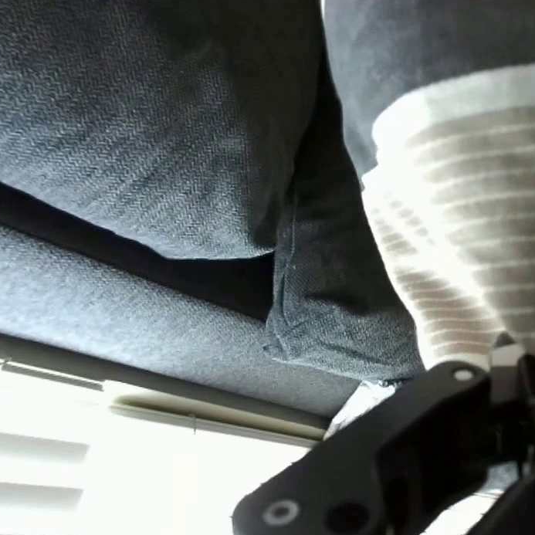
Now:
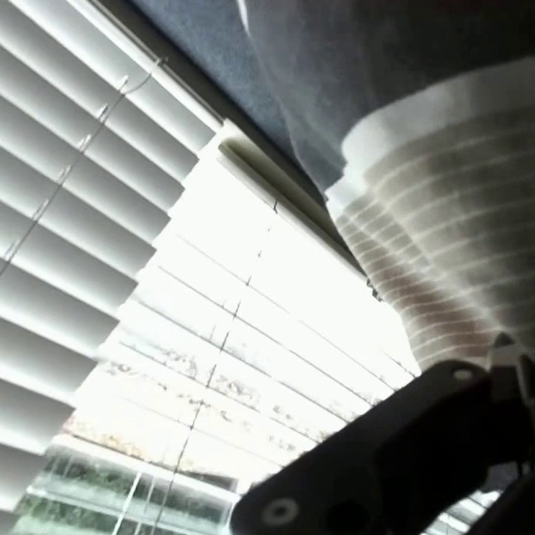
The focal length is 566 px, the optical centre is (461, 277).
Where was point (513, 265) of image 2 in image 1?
moved
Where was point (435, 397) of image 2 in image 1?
on the gripper
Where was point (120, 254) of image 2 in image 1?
out of view
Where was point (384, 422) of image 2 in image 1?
on the gripper
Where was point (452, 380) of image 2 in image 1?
on the gripper
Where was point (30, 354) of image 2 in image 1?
out of view
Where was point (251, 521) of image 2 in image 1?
on the gripper
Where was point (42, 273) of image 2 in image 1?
out of view
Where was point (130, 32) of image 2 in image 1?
out of view
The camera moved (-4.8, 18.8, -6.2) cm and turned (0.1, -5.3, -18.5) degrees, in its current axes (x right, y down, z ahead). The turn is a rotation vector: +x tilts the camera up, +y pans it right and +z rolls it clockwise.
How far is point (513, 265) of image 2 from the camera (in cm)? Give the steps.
Same point in image 1: it moved, so can't triangulate
Depth ≈ 11.7 cm
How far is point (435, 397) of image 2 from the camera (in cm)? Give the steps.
Same point in image 1: it moves with the camera, so can't triangulate
Depth ≈ 11.2 cm
